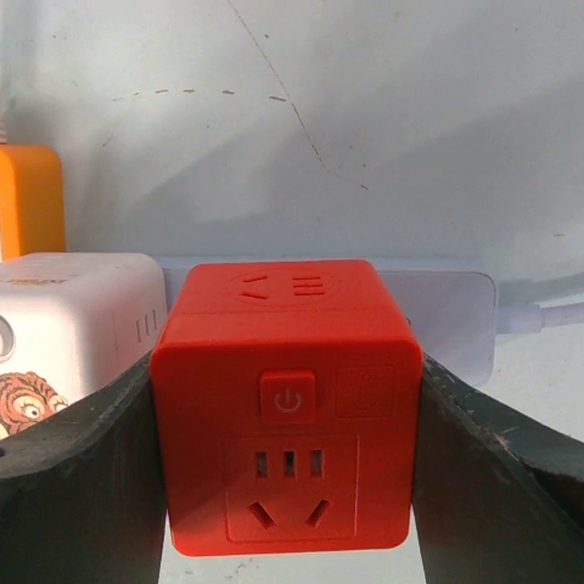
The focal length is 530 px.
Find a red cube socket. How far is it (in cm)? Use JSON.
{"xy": [288, 358], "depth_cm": 11.1}
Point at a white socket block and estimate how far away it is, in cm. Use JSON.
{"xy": [34, 327], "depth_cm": 13.8}
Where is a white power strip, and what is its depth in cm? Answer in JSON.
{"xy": [443, 288], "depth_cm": 17.7}
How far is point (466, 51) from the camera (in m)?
0.182
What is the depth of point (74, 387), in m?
0.141
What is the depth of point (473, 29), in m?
0.180
